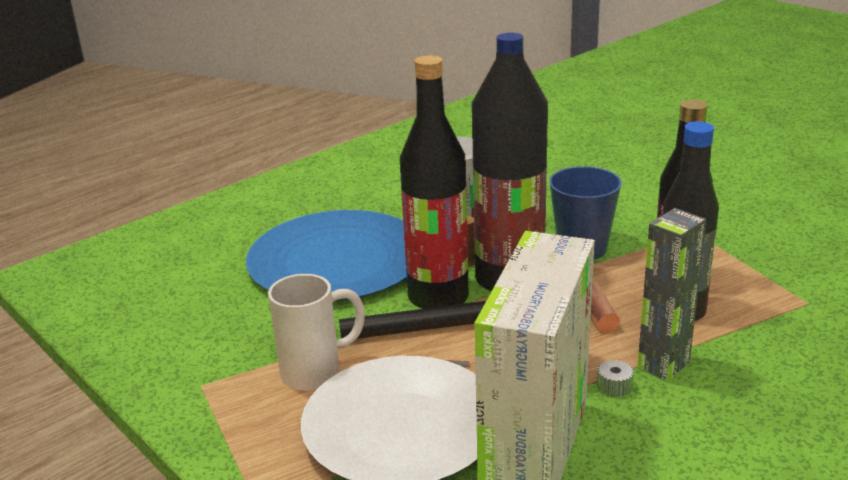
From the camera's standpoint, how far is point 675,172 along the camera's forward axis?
1096mm

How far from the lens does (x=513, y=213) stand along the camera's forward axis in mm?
1116

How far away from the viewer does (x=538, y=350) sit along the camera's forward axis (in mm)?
767

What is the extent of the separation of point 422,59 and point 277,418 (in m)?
0.413

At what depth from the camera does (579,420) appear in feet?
3.118

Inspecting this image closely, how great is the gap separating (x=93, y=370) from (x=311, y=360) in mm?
263

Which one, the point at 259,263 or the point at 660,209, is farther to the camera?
the point at 259,263

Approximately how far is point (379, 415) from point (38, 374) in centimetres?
165.3

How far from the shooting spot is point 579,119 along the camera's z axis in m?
1.652

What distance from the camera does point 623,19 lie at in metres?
3.355

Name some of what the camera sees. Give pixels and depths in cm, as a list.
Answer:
- bottle (507, 159): 108.2 cm
- cup (585, 210): 118.6 cm

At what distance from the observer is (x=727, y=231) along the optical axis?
1.286 m

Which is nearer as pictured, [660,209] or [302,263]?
[660,209]

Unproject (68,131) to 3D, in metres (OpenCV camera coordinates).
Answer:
(-1.400, -0.427, 3.744)

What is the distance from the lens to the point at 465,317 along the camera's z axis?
1.101 metres

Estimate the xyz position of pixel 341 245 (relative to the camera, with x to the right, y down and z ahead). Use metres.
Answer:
(-0.112, 0.007, 1.290)

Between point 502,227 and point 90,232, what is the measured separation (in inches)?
86.09

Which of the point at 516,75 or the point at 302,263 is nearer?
the point at 516,75
